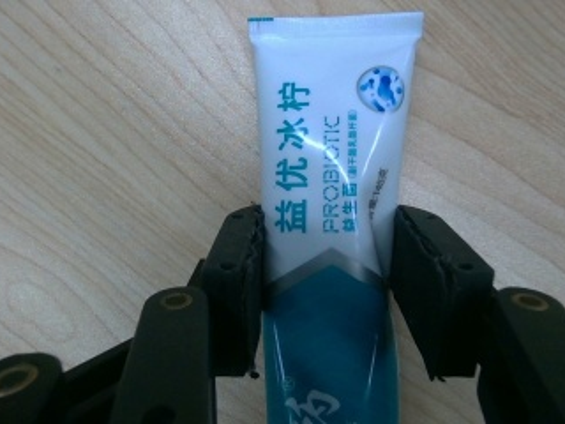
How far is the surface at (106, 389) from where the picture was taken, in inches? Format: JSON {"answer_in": 2.5}
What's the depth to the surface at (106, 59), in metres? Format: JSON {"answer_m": 0.117}
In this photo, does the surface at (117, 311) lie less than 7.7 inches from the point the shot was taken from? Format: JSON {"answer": true}
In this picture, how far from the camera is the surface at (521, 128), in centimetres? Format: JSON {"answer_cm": 10.8}
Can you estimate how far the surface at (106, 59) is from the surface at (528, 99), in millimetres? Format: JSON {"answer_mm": 126}
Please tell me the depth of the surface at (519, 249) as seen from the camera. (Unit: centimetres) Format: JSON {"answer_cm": 10.9}
